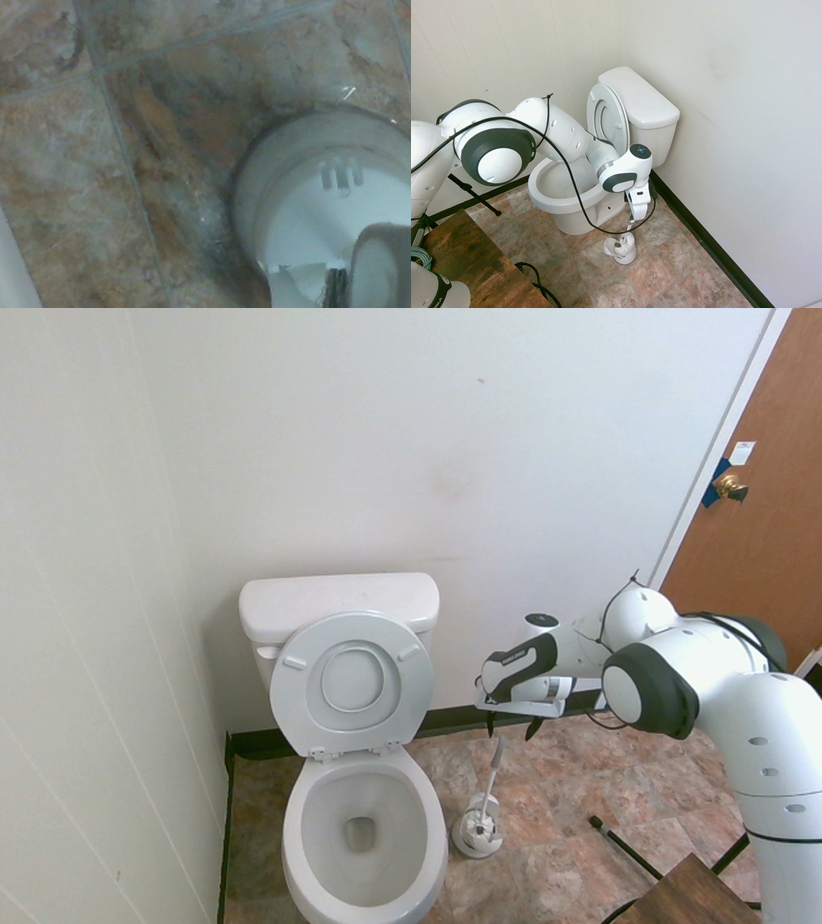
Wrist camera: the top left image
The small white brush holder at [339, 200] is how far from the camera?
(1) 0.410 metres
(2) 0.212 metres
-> (1)
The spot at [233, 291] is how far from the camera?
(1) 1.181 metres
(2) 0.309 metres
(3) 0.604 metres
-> (3)
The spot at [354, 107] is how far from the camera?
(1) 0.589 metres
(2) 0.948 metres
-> (1)
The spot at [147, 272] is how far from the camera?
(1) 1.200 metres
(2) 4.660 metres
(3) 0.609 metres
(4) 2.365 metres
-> (3)
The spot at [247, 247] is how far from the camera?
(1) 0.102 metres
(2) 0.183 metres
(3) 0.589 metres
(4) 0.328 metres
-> (3)
